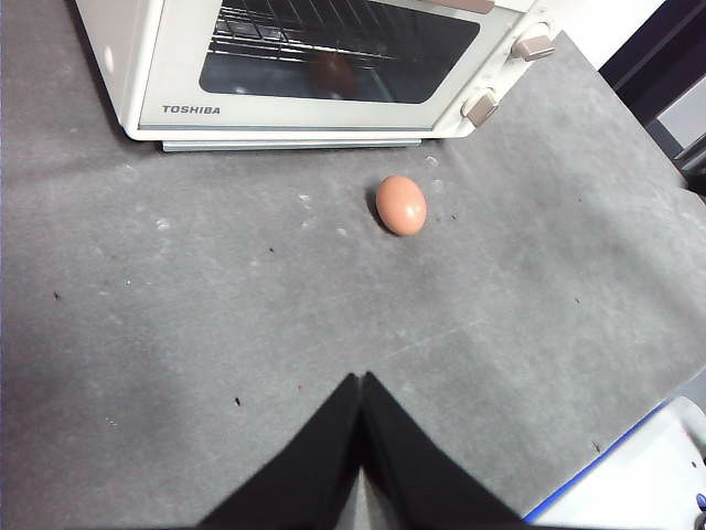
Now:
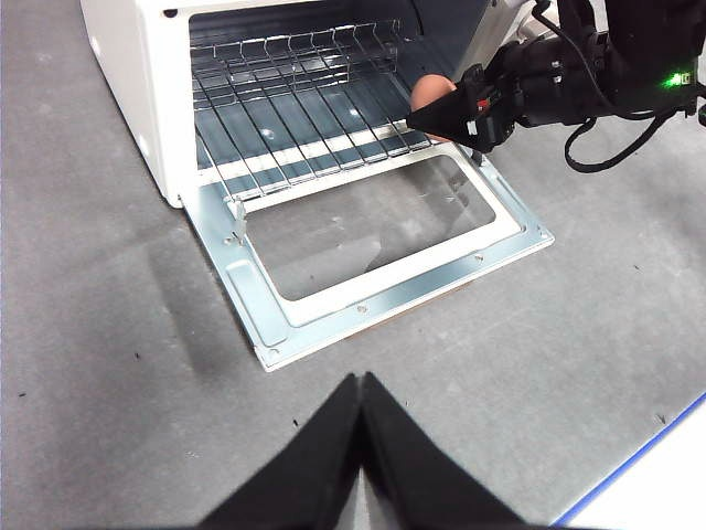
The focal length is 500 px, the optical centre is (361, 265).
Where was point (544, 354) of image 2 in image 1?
[495, 368]
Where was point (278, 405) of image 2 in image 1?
[220, 379]
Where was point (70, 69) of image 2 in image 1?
out of view
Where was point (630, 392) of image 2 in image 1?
[570, 417]
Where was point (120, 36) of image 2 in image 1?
out of view
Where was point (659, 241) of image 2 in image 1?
[596, 281]
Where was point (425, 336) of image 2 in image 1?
[383, 330]
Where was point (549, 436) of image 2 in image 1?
[497, 450]
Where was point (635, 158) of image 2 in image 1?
[579, 204]
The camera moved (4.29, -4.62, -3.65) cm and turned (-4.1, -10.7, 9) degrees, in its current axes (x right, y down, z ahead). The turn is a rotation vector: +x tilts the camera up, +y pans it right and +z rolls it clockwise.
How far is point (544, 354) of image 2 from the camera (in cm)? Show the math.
Match in image 1: (495, 368)
Lens distortion: small
Corrected for the turn = (495, 368) rotated by (4.1, 10.7, -9) degrees = (612, 306)
Parallax in x = 612 - 544 = 68 px
Pixels from centre = 612 - 361 = 251 px
Depth = (focal length * move right - pixels from centre * move ahead) / parallax = (500 * 4.29 - 251 * (-3.65)) / 68 = (2145 - (-916.15)) / 68 = 3061.15 / 68 = 45.0 cm
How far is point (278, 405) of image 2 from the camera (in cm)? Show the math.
Match in image 1: (220, 379)
Lens distortion: small
Corrected for the turn = (220, 379) rotated by (4.1, 10.7, -9) degrees = (334, 352)
Parallax in x = 334 - 278 = 56 px
Pixels from centre = 334 - 361 = -27 px
Depth = (focal length * move right - pixels from centre * move ahead) / parallax = (500 * 4.29 - (-27) * (-3.65)) / 56 = (2145 - 98.55) / 56 = 2046.45 / 56 = 36.5 cm
